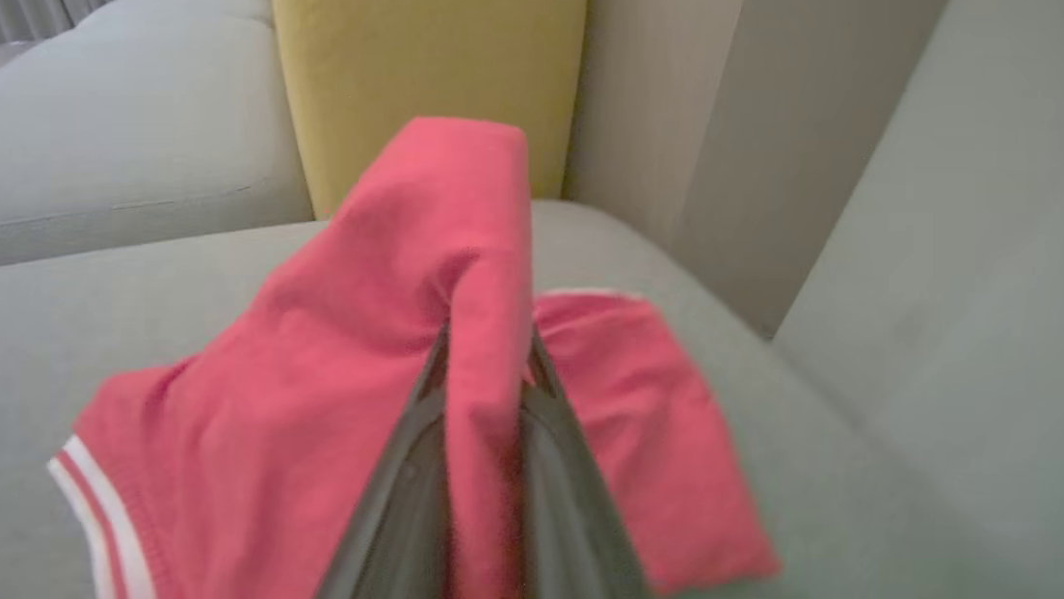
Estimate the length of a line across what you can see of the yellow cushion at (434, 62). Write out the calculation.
Actual size ≈ 30.8 cm
Edges: (280, 62), (582, 62)
Size in the image = 582 − 280 = 302 px
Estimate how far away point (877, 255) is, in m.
0.52
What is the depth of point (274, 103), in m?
0.76
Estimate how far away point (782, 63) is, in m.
0.39
